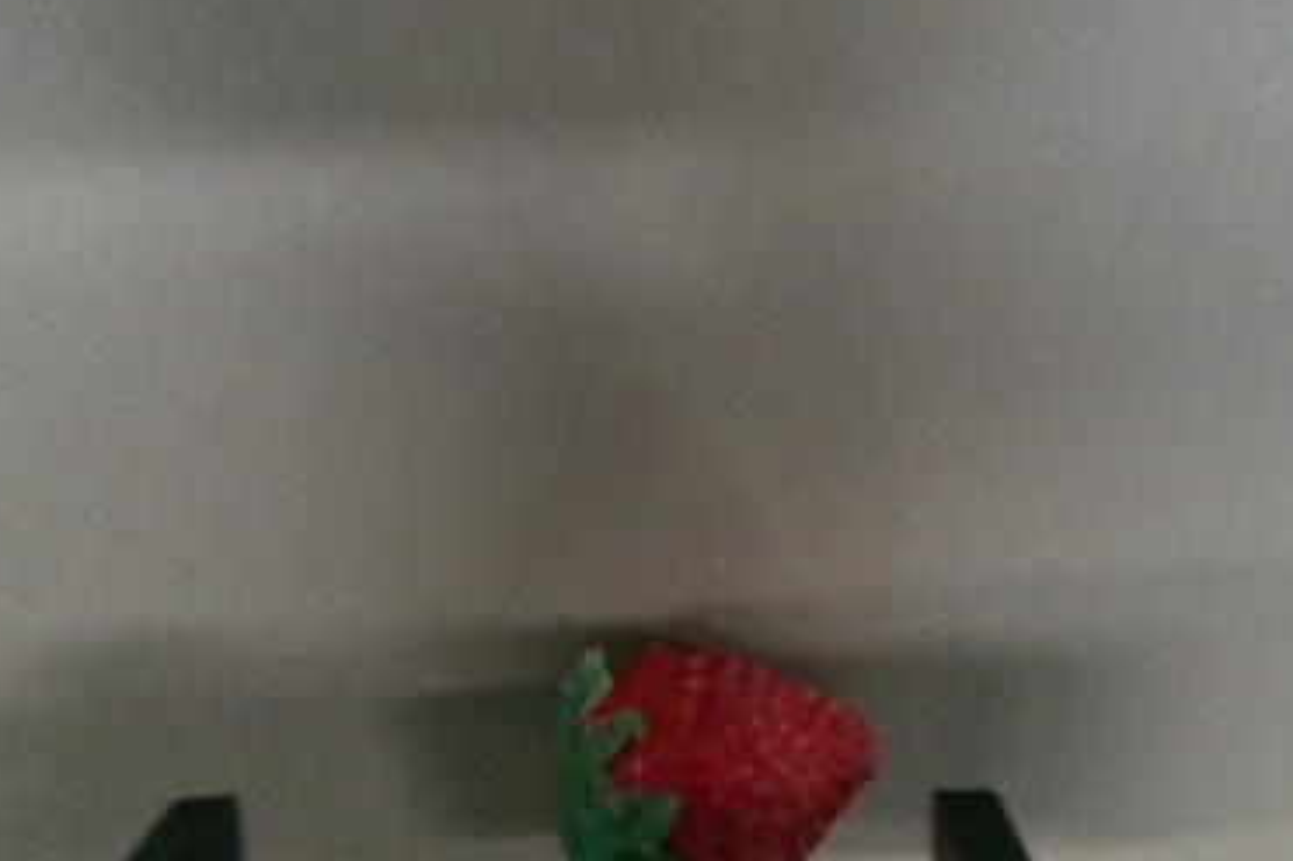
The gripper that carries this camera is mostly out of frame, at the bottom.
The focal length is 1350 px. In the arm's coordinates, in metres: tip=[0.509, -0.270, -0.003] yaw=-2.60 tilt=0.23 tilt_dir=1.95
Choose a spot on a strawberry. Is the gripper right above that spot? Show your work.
Strawberry: at (705, 772)
Where the gripper would land: (589, 829)
Error right in the picture ≈ 0.015 m
Error up in the picture ≈ 0.020 m
Picture right, in the arm's axes = (cos(yaw), sin(yaw)) = (cos(-2.60), sin(-2.60)) = (-0.857, -0.516)
Picture up, in the arm's axes = (-sin(yaw), cos(yaw)) = (0.516, -0.857)
Move = error right · picture right + error up · picture up = 0.015 · (-0.857, -0.516) + 0.020 · (0.516, -0.857) = (-0.003, -0.025) m
New position = tip + move = (0.509, -0.270) + (-0.003, -0.025) = (0.506, -0.295) m
Distance to move = √((-0.003)² + (-0.025)²) = 0.025 m
Lined up (within 0.02 m)? 0.025 ≥ 0.02, so no
